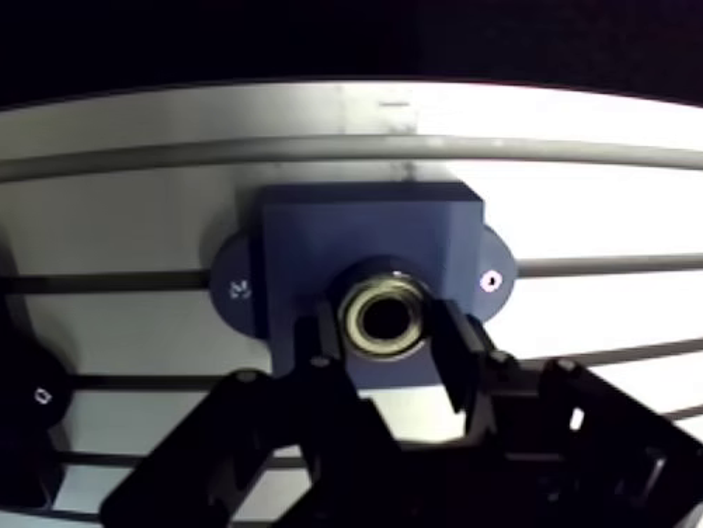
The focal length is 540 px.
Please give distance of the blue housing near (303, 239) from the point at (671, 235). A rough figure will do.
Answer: Close to 17 cm.
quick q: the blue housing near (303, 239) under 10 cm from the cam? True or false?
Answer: False
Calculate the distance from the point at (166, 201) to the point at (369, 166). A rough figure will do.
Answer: It comes to 8 cm.
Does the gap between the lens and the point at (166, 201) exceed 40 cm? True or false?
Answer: False
